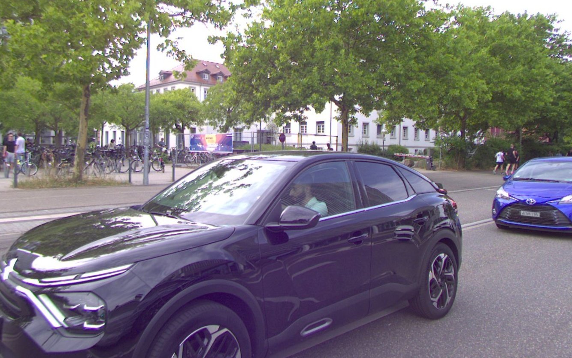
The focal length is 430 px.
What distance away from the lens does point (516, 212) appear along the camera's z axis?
8.70 meters

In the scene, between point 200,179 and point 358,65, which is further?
point 358,65

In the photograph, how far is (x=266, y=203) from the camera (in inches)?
176

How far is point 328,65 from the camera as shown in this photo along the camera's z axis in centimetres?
1695

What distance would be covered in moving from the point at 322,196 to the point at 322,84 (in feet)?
47.8

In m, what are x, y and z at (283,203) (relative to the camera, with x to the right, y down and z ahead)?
(-0.03, 0.23, 4.25)

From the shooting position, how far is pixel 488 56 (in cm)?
2763

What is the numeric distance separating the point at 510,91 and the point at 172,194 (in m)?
27.6

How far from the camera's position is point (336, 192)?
11.8 ft

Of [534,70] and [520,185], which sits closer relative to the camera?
[520,185]

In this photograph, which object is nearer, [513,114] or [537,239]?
[537,239]

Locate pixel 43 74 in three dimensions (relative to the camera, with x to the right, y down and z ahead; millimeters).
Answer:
(-6857, -2839, 11364)

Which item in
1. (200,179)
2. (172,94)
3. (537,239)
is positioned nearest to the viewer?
(200,179)

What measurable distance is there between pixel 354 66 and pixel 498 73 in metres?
14.6

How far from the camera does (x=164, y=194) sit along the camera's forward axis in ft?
12.2

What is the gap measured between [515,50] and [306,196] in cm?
2991

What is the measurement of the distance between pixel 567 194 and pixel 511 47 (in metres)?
23.8

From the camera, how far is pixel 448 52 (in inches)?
716

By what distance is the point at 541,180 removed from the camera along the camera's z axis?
28.7ft

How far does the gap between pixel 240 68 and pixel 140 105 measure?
1457 cm

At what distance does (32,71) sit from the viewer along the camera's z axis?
1146 centimetres

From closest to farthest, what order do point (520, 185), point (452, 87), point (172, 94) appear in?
point (520, 185) → point (452, 87) → point (172, 94)

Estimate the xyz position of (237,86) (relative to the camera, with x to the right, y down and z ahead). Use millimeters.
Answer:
(-2371, -4373, 20560)
